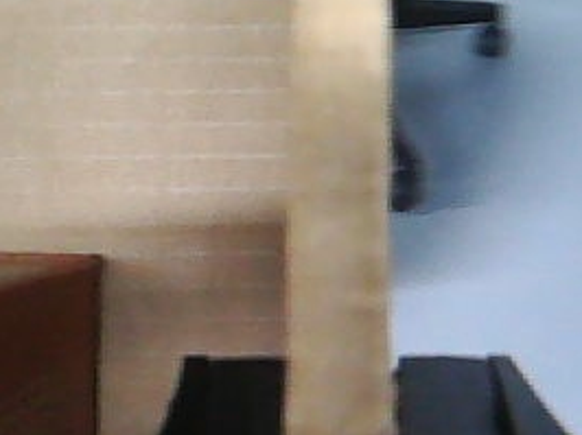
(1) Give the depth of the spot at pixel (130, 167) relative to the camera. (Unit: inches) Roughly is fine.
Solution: Roughly 11 in from the viewpoint.
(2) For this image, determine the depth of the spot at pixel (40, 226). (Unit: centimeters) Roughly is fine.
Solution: Its depth is about 26 cm.
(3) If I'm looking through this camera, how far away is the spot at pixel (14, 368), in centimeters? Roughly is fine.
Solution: Roughly 20 cm from the viewpoint.
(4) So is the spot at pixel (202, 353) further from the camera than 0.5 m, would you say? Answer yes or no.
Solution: No.
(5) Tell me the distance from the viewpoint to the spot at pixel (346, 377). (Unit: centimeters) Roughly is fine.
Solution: 8 cm.
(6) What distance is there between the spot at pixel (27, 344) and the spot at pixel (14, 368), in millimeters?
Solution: I'd say 8 mm.
